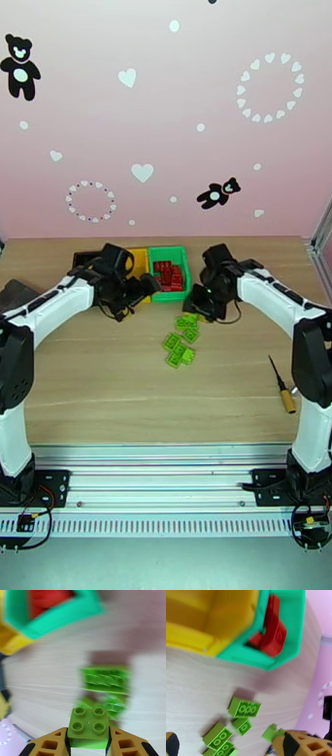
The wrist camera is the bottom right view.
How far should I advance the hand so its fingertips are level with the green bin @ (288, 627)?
I'd say 156 millimetres.
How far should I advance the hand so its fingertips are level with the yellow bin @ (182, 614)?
I'd say 102 millimetres.
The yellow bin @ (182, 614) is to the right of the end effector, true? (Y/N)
N.
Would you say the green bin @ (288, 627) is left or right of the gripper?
Right.
